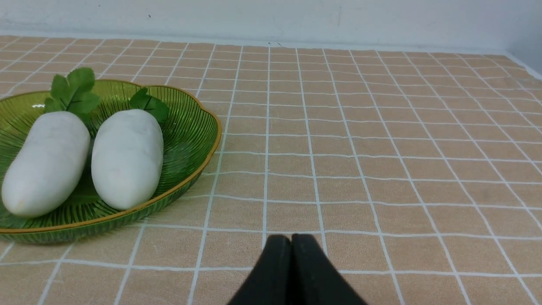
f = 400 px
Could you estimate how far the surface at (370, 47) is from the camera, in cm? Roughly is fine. 72
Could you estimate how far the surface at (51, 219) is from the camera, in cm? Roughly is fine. 32
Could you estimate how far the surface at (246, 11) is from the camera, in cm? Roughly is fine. 69
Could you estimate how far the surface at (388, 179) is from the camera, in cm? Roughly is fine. 39
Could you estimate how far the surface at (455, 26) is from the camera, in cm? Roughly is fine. 70
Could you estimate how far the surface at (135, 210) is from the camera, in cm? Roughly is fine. 29
